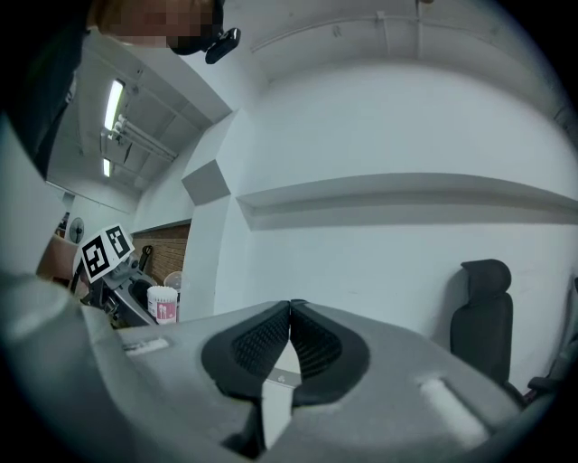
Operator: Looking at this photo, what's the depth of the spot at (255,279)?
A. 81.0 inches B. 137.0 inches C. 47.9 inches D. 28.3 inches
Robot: D.
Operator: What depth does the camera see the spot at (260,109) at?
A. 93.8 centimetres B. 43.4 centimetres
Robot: A.
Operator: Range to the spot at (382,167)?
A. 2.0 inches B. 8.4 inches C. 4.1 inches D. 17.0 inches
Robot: D.
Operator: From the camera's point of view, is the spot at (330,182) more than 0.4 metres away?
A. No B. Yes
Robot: B.
